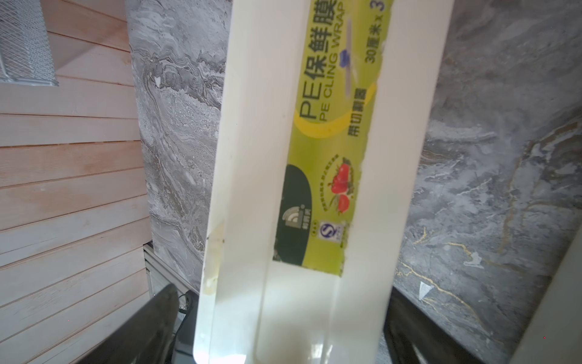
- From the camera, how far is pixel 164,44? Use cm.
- Around 34.5 cm.
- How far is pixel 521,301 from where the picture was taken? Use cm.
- I'd say 15.8 cm.
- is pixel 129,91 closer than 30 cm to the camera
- No.
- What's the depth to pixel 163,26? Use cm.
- I'd estimate 33.7 cm.
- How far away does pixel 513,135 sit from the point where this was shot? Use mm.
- The camera is 143 mm from pixel 513,135.
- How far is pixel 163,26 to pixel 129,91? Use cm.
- Straight line: 19.9 cm.
